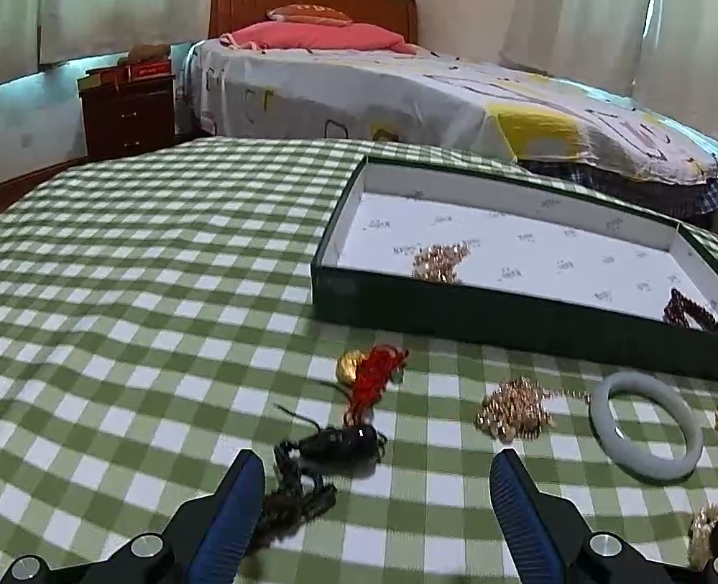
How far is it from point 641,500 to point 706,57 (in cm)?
190.5

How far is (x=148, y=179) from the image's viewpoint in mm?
438

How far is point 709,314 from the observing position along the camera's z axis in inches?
10.78

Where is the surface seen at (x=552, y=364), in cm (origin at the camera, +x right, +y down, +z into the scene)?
(10.7, 3.8, 22.7)

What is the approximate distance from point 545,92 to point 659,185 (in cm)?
42.6

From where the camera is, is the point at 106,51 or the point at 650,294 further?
the point at 106,51

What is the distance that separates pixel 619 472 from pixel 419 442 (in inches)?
3.80

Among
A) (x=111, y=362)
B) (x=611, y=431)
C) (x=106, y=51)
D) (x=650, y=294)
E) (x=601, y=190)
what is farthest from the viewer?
(x=106, y=51)

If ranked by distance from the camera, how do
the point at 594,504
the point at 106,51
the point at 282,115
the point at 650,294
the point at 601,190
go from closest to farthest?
the point at 594,504
the point at 650,294
the point at 601,190
the point at 282,115
the point at 106,51

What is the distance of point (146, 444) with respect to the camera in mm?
165

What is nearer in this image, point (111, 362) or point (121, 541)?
point (121, 541)

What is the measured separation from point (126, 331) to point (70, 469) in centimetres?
9.3

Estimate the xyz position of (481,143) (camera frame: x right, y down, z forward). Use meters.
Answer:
(0.178, -0.225, 0.620)

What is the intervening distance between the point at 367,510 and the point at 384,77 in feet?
2.624

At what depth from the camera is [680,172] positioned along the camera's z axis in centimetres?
101.2

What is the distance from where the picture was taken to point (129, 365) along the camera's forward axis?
203 mm

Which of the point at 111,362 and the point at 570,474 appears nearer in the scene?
the point at 570,474

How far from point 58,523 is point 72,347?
10.8 cm

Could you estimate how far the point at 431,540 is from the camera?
14.0 cm

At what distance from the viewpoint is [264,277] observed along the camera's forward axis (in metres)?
0.279

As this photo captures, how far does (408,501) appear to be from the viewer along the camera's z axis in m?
0.154

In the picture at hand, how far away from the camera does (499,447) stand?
17.7 centimetres

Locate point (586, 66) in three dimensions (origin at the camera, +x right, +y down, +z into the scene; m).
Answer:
(1.017, -1.079, 1.667)
